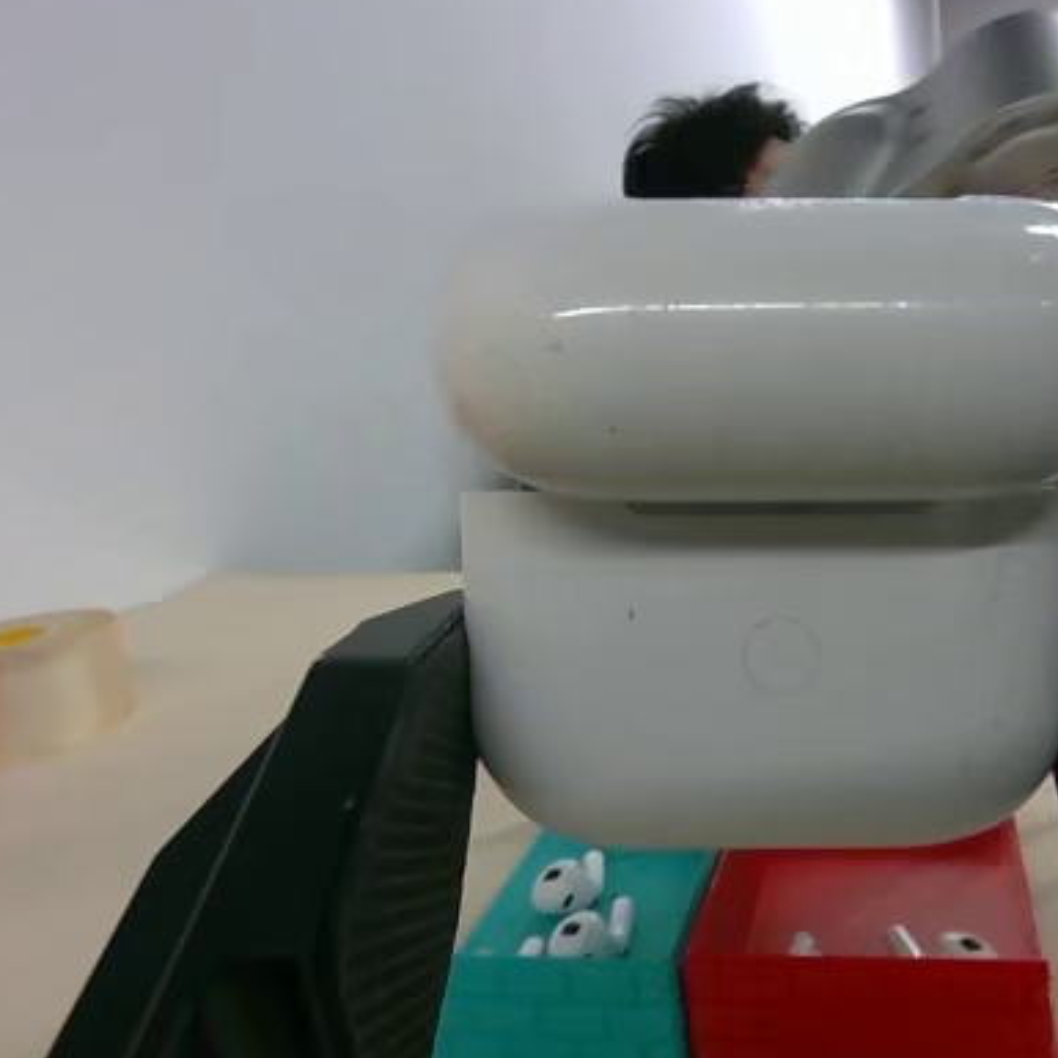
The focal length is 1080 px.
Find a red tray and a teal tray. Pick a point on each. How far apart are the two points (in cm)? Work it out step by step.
Red tray: pixel (864, 1031), depth ≈ 20.7 cm
Teal tray: pixel (534, 1026), depth ≈ 22.6 cm
Gap across the image ≈ 6.7 cm
Depth gap = 22.6 − 20.7 = 1.9 cm
Distance = √(gap across the image² + depth gap²) = √(6.7² + 1.9²) = 7.0 cm
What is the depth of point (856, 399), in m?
0.073
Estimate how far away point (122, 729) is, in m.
0.545
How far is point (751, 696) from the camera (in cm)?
8.3
